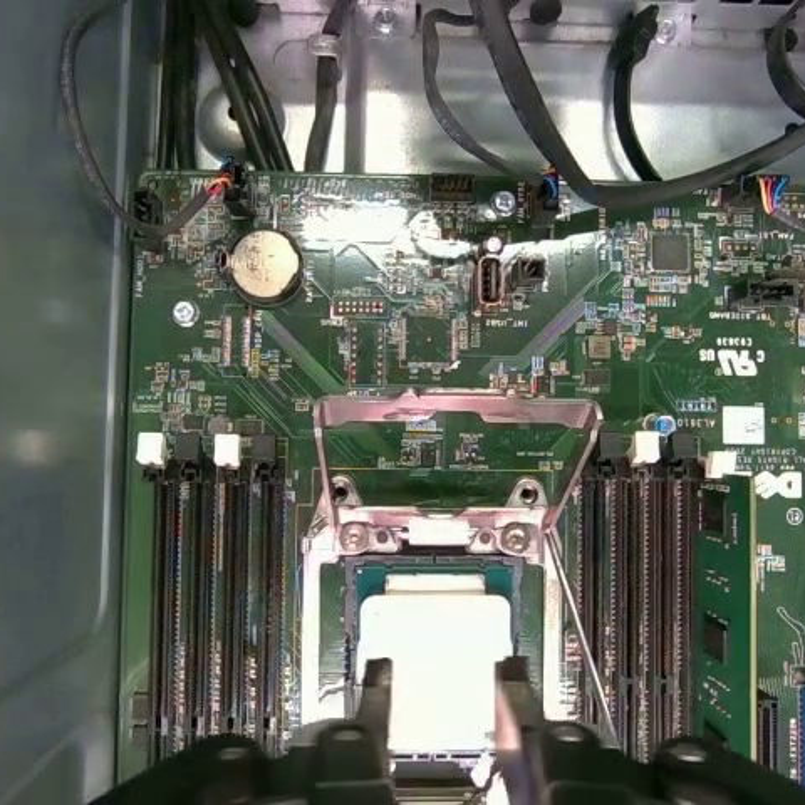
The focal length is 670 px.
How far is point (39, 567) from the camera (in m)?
0.153
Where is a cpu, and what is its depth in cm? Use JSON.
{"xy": [435, 631], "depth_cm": 18.8}
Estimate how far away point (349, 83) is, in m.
0.219
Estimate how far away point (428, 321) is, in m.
0.201
